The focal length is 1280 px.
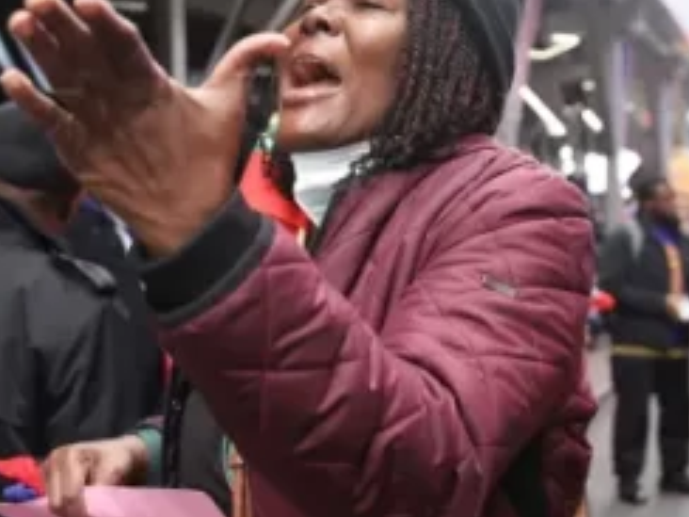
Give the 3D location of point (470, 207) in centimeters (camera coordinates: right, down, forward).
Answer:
(12, -5, 128)

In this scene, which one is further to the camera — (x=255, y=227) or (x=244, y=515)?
(x=244, y=515)

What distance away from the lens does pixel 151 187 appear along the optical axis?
996 millimetres

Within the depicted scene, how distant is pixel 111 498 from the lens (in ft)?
4.19

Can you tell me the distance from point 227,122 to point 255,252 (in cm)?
11

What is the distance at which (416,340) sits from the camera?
3.75 ft

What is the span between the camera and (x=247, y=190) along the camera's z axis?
1.52 meters

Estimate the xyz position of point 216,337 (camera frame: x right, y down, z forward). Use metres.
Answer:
(-0.10, 0.06, 0.98)

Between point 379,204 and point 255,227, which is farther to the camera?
point 379,204

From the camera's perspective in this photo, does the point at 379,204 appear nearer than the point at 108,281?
Yes

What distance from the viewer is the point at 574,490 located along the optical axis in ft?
4.41

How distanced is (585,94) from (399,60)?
16.7 meters

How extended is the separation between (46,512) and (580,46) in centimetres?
1634

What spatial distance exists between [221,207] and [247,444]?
0.19 m

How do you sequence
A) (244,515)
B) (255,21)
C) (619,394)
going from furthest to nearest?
1. (255,21)
2. (619,394)
3. (244,515)

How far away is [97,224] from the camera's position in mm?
4985

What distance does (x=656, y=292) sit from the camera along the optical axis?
8.23 metres

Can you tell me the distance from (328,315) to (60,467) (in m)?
0.55

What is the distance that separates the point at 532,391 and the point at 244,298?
0.32 meters

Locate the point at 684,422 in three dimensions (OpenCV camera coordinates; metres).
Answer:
(2.18, 1.06, 8.51)

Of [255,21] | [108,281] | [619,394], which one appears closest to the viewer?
[108,281]

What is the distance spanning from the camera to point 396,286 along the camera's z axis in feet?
4.19

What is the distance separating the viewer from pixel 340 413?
1006 mm
